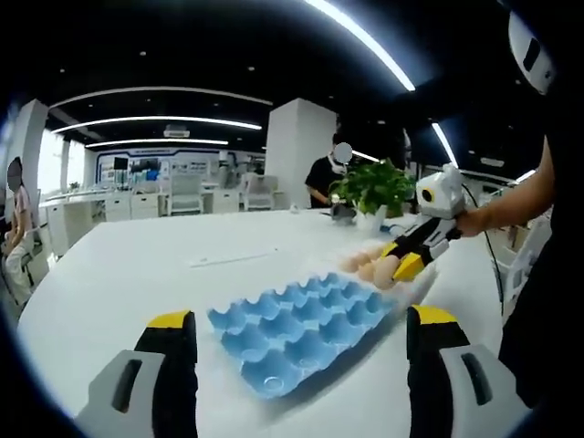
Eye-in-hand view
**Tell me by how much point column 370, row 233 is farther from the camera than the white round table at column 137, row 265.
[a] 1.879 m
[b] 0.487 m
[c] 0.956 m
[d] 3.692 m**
[b]

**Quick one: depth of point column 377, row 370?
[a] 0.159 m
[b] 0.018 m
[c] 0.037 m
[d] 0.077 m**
[a]

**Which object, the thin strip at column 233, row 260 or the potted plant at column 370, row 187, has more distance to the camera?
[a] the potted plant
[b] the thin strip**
[a]

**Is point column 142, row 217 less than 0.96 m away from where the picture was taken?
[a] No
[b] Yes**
[a]

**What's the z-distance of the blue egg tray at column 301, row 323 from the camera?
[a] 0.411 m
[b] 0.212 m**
[b]

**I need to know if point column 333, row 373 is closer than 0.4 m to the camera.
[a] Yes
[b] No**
[a]

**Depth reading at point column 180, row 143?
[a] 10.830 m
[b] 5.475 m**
[b]

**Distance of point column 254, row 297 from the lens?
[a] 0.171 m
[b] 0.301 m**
[b]

